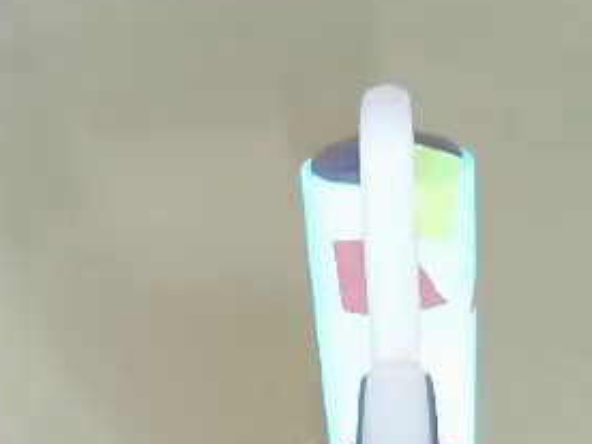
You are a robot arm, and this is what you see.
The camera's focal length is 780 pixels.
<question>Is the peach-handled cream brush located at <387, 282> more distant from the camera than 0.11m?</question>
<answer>yes</answer>
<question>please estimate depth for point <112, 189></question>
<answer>about 0.402m</answer>
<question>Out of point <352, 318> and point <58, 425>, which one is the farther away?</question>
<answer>point <58, 425></answer>
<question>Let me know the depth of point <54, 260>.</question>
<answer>about 0.406m</answer>
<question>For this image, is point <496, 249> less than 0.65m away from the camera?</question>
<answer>yes</answer>
